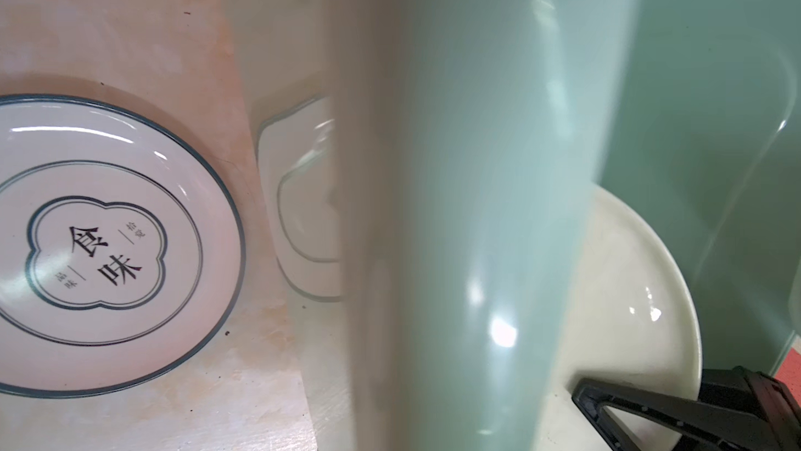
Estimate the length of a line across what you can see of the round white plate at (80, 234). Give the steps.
Real size ≈ 18.2 cm
Opposite edges: (80, 99), (80, 395)
Size in the image = 395 - 99 = 296 px
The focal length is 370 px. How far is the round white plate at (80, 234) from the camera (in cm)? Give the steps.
Distance from the camera = focal length · real size / size in the image = 370 · 18.2 / 296 = 22.8 cm
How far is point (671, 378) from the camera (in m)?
0.19
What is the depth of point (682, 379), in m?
0.19
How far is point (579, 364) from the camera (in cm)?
18.8
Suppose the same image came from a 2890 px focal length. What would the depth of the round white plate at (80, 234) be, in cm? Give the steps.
Distance from the camera = focal length · real size / size in the image = 2890 · 18.2 / 296 = 177.7 cm
